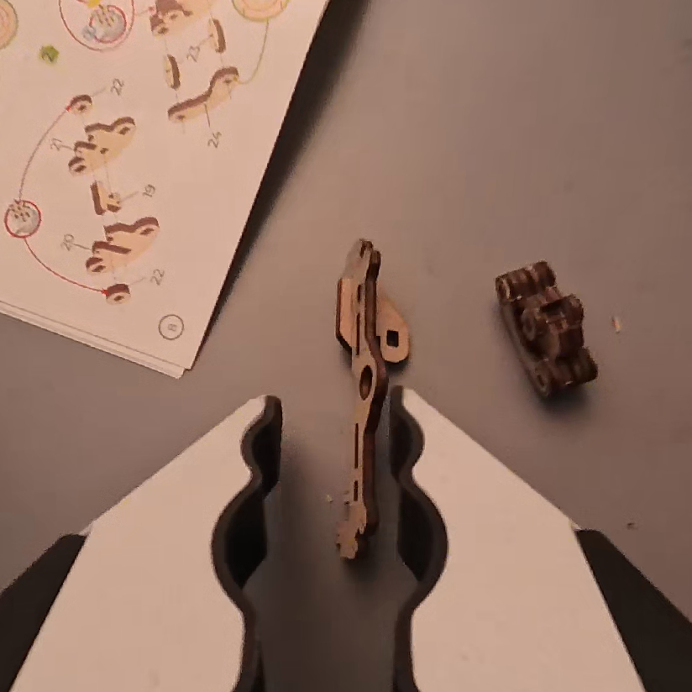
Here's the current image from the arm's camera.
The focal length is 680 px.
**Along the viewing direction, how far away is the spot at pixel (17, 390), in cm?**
17.0 centimeters

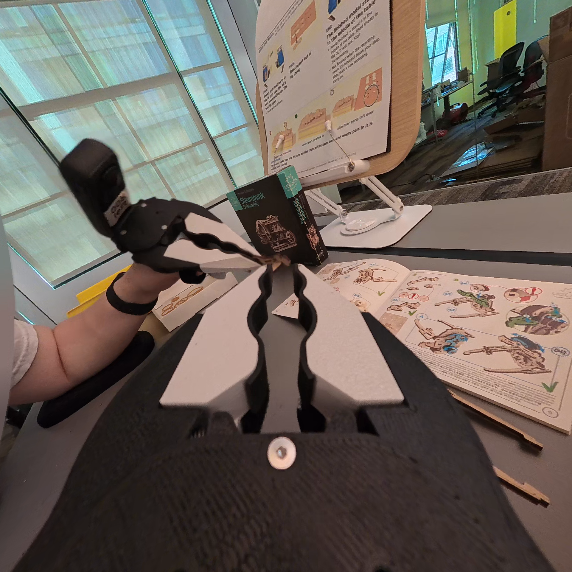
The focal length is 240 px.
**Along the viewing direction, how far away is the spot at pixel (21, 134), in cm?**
206.8 centimeters

